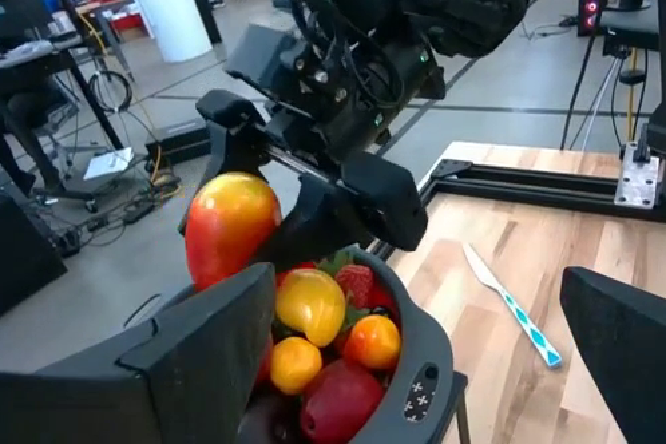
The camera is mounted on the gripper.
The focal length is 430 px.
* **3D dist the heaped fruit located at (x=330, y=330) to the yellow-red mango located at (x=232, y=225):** 8cm
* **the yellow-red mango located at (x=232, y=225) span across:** 5cm
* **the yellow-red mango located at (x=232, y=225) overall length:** 7cm
